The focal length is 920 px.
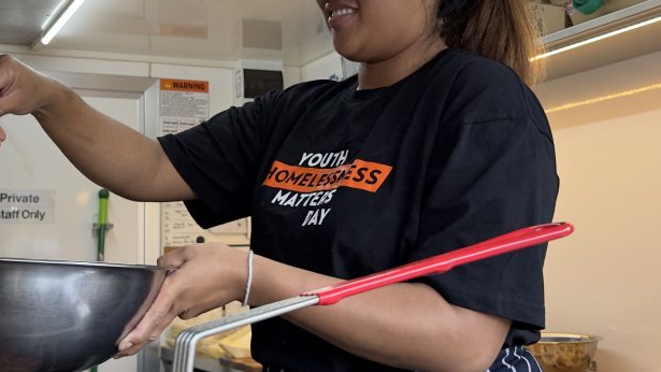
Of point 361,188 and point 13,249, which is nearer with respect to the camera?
point 361,188

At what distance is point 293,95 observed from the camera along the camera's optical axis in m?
1.57

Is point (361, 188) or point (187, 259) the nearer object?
point (187, 259)

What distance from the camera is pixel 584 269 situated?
3.19m

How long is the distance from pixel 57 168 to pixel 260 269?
3525mm

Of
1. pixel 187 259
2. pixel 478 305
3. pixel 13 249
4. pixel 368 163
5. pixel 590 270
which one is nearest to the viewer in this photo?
pixel 187 259

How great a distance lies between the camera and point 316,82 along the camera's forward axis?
1.59m

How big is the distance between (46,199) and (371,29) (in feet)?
10.6

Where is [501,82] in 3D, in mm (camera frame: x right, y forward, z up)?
(220, 1223, 136)

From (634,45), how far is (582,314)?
0.93 metres

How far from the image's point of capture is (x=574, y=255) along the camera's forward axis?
10.6 feet

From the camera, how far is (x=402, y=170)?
4.04 ft

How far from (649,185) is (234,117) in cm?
178

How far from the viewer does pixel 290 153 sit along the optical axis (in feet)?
4.66

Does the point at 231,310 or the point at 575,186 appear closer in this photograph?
the point at 575,186

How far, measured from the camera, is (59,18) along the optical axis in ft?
12.5

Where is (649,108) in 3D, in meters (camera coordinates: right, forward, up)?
(0.97, 2.93, 0.24)

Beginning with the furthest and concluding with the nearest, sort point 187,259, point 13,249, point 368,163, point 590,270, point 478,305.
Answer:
point 13,249 → point 590,270 → point 368,163 → point 478,305 → point 187,259

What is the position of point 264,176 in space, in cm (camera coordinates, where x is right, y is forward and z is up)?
(-10, 145, 1)

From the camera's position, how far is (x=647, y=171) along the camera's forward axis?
295cm

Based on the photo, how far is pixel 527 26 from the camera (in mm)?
1499

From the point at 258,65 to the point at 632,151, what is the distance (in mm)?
2221

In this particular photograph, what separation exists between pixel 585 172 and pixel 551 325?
0.56m
